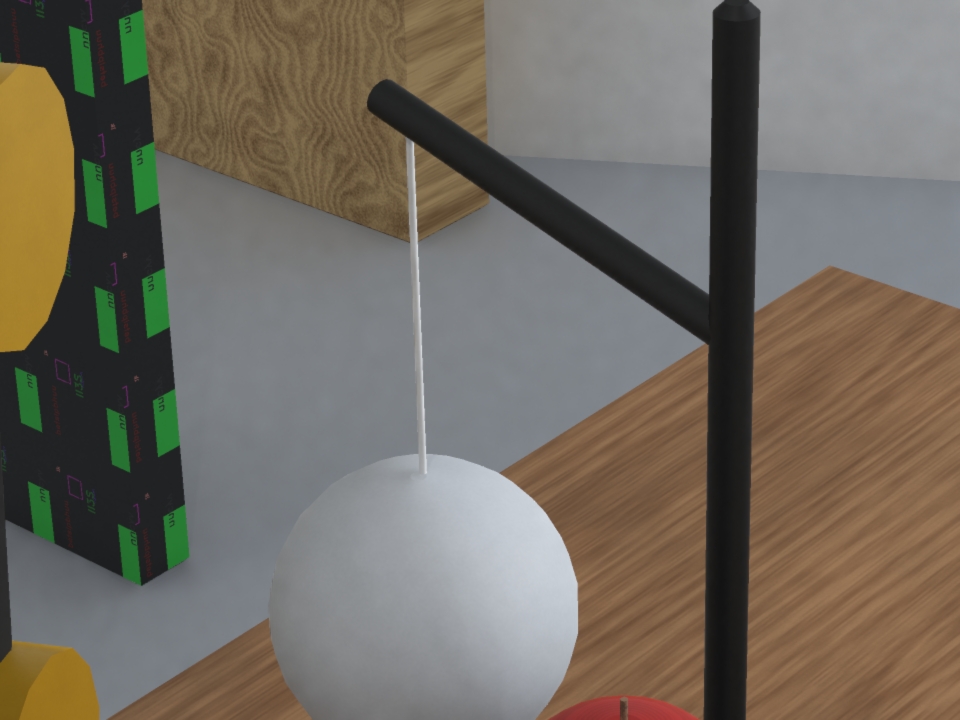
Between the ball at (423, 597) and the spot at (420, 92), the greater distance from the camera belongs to the spot at (420, 92).
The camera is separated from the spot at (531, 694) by sixty-three centimetres.
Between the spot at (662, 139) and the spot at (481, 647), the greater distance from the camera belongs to the spot at (662, 139).
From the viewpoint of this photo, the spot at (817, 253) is three hundred seven centimetres away.
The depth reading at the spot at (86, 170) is two hundred thirty-seven centimetres.
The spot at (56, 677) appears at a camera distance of seventy-seven centimetres.
